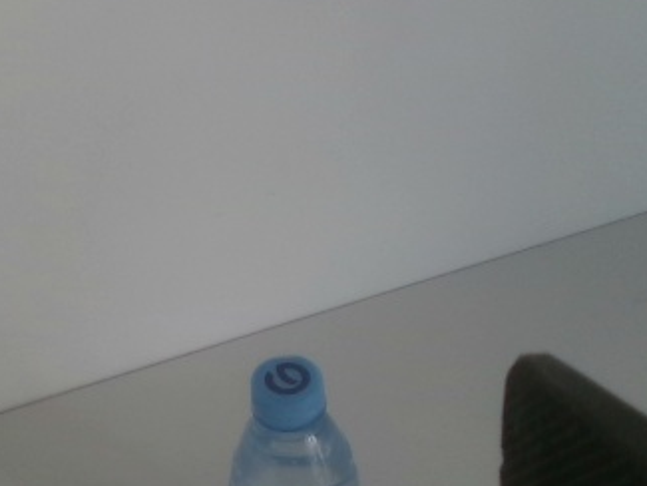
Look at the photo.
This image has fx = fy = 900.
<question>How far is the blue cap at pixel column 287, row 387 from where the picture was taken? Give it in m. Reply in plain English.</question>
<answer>0.384 meters, roughly.</answer>
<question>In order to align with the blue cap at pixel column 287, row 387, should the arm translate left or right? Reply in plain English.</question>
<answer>Pretty sure it's right.</answer>
